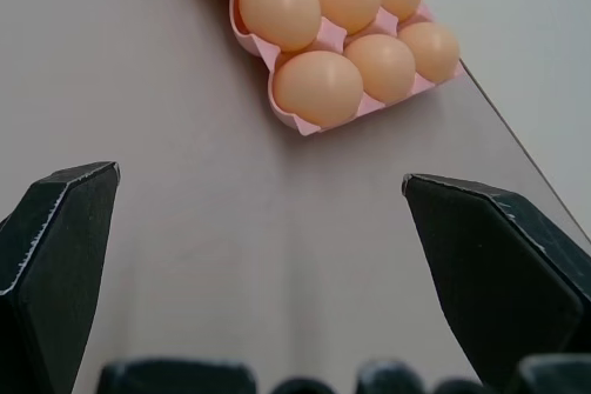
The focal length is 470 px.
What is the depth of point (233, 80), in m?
0.25
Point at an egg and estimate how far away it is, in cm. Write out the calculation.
Pixel: (320, 84)
Edge pixels: (280, 69), (359, 103)
Span in pixels = √((359 − 280)² + (103 − 69)²) = 86 px
Real span ≈ 4.2 cm
Depth = focal length × real span / span in pixels = 470 × 4.2 / 86 = 23.0 cm
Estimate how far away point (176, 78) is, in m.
0.24
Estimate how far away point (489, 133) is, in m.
0.30
